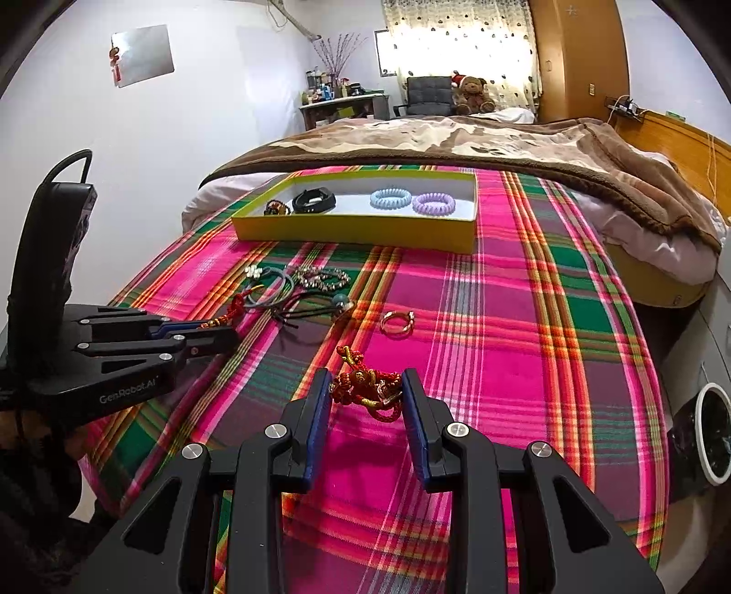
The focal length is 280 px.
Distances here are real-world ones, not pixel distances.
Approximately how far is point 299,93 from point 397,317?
275.2 cm

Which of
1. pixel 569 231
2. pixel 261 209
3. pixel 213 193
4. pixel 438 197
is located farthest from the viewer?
pixel 213 193

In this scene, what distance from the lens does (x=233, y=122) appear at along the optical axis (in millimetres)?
1467

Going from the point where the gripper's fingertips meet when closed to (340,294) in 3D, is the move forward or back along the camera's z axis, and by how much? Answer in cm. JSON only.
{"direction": "forward", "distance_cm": 7.0}

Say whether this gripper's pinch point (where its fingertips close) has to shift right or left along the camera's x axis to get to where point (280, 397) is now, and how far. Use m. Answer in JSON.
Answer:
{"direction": "left", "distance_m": 0.049}

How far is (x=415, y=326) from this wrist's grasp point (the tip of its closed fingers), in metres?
0.067

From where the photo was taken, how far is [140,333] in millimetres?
147

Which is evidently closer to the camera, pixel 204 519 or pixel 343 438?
pixel 204 519

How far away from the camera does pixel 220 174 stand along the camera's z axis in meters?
0.764

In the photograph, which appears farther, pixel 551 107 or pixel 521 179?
pixel 551 107

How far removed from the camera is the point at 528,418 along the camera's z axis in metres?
0.120

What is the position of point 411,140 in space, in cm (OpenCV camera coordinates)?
(18.2, -62.8, 91.5)

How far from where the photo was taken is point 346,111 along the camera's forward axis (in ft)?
7.155

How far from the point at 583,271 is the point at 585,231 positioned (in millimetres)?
90

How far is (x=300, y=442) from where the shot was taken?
71 mm

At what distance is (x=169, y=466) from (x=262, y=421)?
9.2cm

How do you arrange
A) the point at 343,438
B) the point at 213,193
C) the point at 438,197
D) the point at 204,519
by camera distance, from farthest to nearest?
the point at 213,193 → the point at 438,197 → the point at 343,438 → the point at 204,519

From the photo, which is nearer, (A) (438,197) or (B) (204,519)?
(B) (204,519)

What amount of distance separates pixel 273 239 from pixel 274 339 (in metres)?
0.155

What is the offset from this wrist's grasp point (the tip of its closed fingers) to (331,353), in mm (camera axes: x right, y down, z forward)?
(-21, -8, 45)

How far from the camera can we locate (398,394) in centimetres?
10.7

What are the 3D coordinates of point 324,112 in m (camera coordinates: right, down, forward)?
(-0.370, -1.857, 2.208)

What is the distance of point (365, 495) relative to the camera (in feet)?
0.348

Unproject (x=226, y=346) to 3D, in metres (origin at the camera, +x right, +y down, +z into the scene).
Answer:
(-0.093, 0.027, 0.175)

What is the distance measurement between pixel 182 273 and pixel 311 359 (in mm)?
232

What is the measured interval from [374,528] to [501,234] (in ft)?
0.877

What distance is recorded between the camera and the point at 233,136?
4.967 feet
